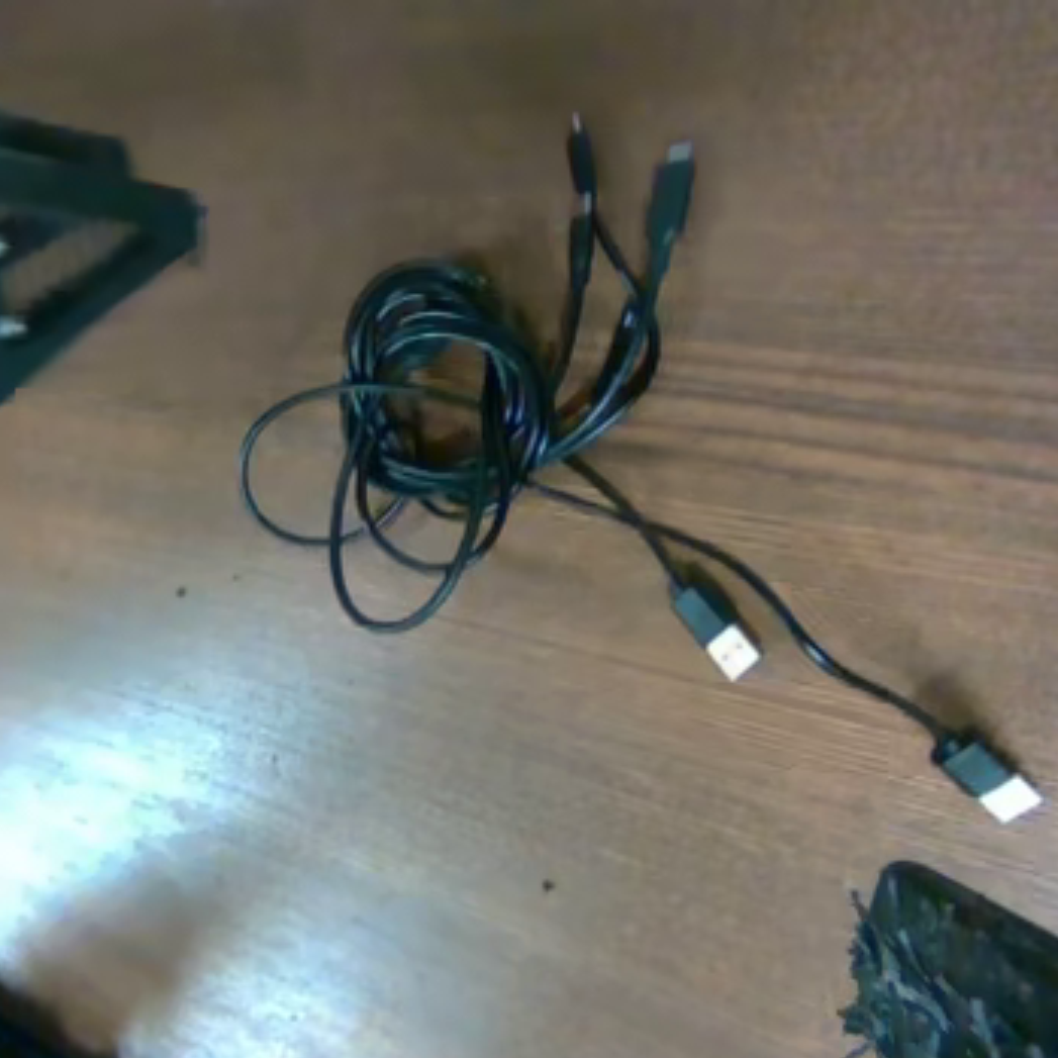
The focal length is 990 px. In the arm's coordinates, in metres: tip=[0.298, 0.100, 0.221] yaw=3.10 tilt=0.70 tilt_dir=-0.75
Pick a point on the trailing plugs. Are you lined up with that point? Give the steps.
Trailing plugs: at (723, 644)
Where the gripper would land if lowered straight down: (821, 668)
Error right in the picture ≈ -0.027 m
Error up in the picture ≈ 0.006 m
Picture right, in the arm's axes = (cos(yaw), sin(yaw)) = (cos(3.10), sin(3.10)) = (-0.999, 0.042)
Picture up, in the arm's axes = (-sin(yaw), cos(yaw)) = (-0.042, -0.999)
Move = error right × picture right + error up × picture up = -0.027 × (-0.999, 0.042) + 0.006 × (-0.042, -0.999) = (0.027, -0.007) m
Goal = tip + move = (0.298, 0.100) + (0.027, -0.007) = (0.325, 0.093) m
Distance to move = √(0.027² + (-0.007)²) = 0.028 m
Lined up (within 0.02 m)? 0.028 ≥ 0.02, so no
